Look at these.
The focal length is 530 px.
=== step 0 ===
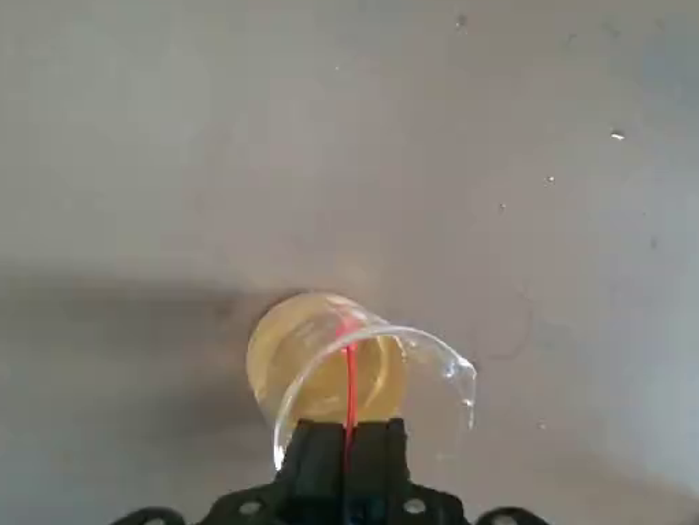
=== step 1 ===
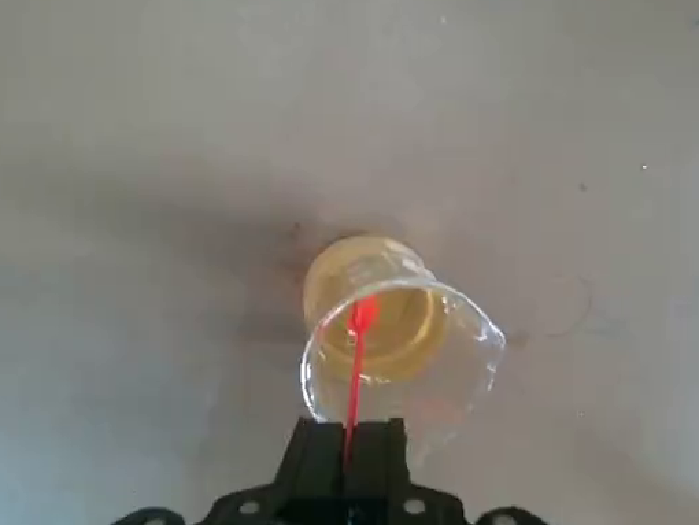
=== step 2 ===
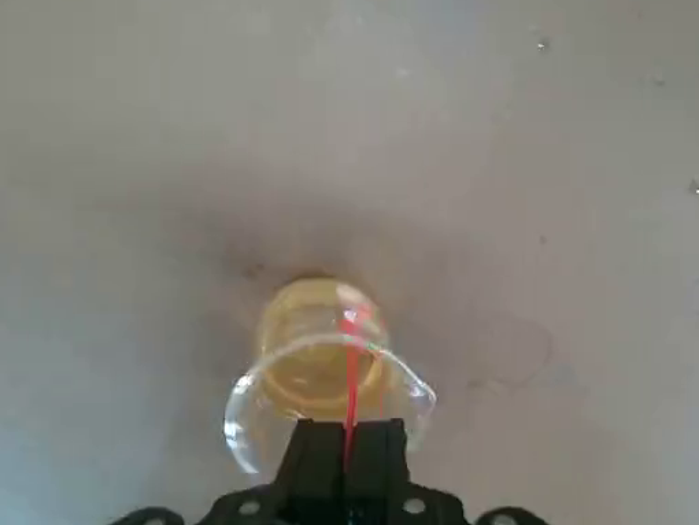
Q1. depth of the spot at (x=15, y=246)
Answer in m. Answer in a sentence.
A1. The distance from the camera to the spot at (x=15, y=246) is 0.276 m.

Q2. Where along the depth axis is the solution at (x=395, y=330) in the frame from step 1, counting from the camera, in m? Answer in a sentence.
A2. Along the camera's viewing axis, the solution at (x=395, y=330) in the frame from step 1 is 0.282 m out.

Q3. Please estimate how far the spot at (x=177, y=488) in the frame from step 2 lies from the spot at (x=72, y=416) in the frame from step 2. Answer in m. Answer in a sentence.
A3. The segment joining the spot at (x=177, y=488) in the frame from step 2 and the spot at (x=72, y=416) in the frame from step 2 has a length of 0.074 m.

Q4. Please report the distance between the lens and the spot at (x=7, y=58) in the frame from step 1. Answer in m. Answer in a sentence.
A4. The spot at (x=7, y=58) in the frame from step 1 appears at a camera distance of 0.246 m.

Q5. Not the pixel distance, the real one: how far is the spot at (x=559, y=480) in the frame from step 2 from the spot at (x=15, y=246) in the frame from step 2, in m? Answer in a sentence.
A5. The spot at (x=15, y=246) in the frame from step 2 lies at a distance from the spot at (x=559, y=480) in the frame from step 2 of about 0.347 m.

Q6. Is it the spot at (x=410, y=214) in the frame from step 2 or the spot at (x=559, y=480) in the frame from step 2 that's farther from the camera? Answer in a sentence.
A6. Given the spot at (x=410, y=214) in the frame from step 2 and the spot at (x=559, y=480) in the frame from step 2, the farther one from the lens is the spot at (x=559, y=480) in the frame from step 2.

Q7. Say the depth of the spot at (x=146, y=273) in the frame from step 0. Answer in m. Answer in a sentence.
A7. The estimated depth of the spot at (x=146, y=273) in the frame from step 0 from the camera is 0.248 m.

